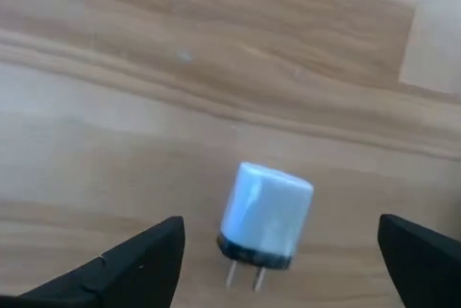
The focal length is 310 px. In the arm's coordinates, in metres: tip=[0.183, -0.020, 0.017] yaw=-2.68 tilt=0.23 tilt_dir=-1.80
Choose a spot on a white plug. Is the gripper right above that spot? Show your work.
White plug: pixel (264, 223)
Going straight down, the gripper lands at: (281, 216)
Error right in the image ~ -0.007 m
Error up in the image ~ -0.002 m
Image right, in the arm's axes = (cos(yaw), sin(yaw)) = (cos(-2.68), sin(-2.68)) = (-0.895, -0.445)
Image up, in the arm's axes = (-sin(yaw), cos(yaw)) = (0.445, -0.895)
Move = error right * image right + error up * image up = -0.007 * (-0.895, -0.445) + (-0.002) * (0.445, -0.895) = (0.005, 0.005) m
New position = tip + move = (0.183, -0.020) + (0.005, 0.005) = (0.188, -0.015) m
Distance to move = sqrt(0.005**2 + 0.005**2) = 0.007 m
Lined up (within 0.02 m)? 0.007 < 0.02, so yes
